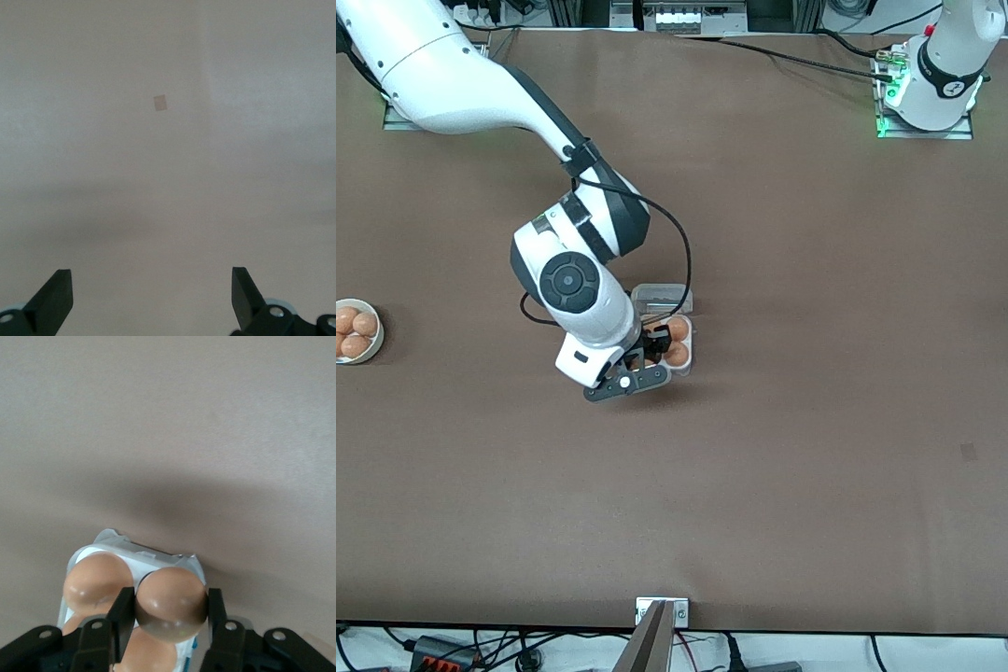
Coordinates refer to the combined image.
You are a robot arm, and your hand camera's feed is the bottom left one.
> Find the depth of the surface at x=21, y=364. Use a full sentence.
The camera sees the surface at x=21, y=364 at a depth of 23.7cm.
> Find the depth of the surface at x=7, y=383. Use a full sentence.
The camera sees the surface at x=7, y=383 at a depth of 24.2cm.
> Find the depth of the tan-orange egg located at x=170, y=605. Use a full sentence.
The camera sees the tan-orange egg located at x=170, y=605 at a depth of 13.7cm.
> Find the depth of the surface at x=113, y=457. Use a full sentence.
The camera sees the surface at x=113, y=457 at a depth of 22.7cm.
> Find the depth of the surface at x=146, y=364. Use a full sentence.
The camera sees the surface at x=146, y=364 at a depth of 21.2cm.
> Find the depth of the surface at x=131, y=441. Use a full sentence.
The camera sees the surface at x=131, y=441 at a depth of 22.2cm.
